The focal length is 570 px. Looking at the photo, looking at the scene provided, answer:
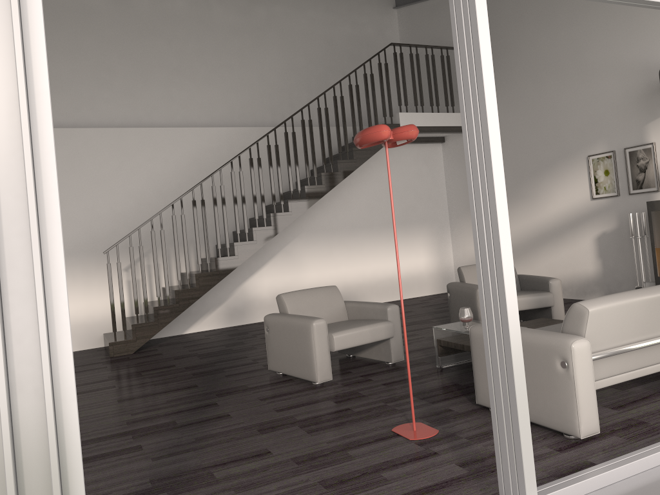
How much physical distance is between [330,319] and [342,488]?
2.70 metres

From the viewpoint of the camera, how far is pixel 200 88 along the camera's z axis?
9.56 metres

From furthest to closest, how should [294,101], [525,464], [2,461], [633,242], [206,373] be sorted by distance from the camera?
[294,101] → [633,242] → [206,373] → [525,464] → [2,461]

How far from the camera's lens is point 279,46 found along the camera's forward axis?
10.2m

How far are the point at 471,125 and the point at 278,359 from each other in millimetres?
3363

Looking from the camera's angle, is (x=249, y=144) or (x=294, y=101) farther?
(x=294, y=101)

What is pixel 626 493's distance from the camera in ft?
7.69

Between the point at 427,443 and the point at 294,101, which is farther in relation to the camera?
the point at 294,101

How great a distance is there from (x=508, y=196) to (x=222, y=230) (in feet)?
14.6

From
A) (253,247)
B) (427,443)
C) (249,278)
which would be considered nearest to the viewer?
(427,443)

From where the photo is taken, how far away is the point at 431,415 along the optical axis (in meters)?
3.62

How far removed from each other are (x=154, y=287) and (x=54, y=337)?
685 centimetres

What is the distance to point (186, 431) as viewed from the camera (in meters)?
3.77

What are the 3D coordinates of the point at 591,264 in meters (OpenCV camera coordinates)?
(3.49, 0.52, 7.64)

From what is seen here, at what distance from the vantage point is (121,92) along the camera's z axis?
9.02 meters

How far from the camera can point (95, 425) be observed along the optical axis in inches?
162

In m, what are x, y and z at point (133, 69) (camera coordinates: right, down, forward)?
(-3.14, -2.49, 9.12)

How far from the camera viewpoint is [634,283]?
23.2 feet

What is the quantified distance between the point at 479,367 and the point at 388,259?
6174 millimetres

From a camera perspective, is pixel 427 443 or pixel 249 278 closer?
pixel 427 443

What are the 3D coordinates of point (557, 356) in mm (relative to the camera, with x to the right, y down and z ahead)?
(1198, 691, 3004)

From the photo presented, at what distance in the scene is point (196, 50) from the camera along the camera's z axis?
31.4 ft

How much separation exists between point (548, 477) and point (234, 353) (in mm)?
4295
